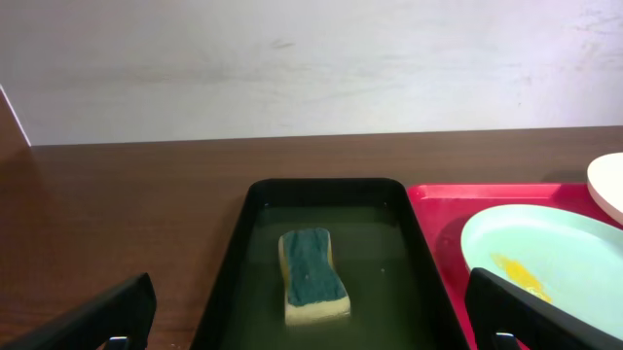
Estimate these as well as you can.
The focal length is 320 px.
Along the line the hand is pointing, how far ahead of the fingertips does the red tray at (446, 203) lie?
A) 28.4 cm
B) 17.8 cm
A

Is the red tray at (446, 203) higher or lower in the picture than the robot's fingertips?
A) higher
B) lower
A

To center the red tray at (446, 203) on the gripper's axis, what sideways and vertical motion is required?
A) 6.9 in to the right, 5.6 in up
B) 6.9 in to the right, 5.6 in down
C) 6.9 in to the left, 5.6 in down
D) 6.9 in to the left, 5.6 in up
B

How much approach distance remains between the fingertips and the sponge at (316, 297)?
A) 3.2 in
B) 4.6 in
B

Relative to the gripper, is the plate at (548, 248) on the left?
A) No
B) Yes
A

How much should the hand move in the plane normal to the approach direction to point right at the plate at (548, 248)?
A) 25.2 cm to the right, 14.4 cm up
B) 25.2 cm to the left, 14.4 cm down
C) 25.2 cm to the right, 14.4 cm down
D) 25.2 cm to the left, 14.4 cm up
C

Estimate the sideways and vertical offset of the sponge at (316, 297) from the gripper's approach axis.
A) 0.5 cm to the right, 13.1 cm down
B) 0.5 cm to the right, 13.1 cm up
A

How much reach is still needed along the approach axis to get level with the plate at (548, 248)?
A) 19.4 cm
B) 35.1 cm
A

